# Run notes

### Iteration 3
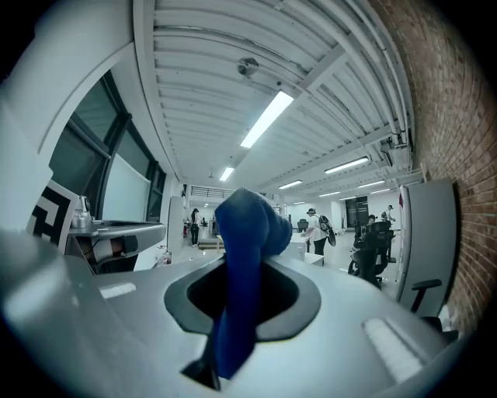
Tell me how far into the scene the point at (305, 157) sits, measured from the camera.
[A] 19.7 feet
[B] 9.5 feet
B
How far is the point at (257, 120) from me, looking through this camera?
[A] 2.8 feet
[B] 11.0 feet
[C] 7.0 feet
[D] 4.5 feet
D

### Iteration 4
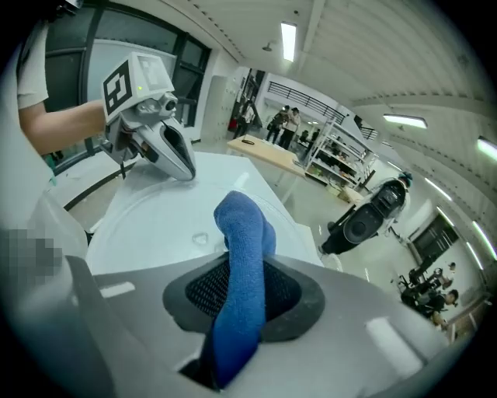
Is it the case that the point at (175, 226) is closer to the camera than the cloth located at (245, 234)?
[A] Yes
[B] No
B
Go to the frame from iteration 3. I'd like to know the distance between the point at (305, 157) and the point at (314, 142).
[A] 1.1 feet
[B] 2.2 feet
B
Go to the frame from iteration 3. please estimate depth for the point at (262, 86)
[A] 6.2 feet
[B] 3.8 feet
B
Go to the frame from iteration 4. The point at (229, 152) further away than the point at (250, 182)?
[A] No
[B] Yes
B
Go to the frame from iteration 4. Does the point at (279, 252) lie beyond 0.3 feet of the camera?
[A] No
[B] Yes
B
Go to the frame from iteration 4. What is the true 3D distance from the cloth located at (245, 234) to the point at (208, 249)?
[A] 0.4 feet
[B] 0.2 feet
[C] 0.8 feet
B
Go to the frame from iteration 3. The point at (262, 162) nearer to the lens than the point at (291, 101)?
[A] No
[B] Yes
A
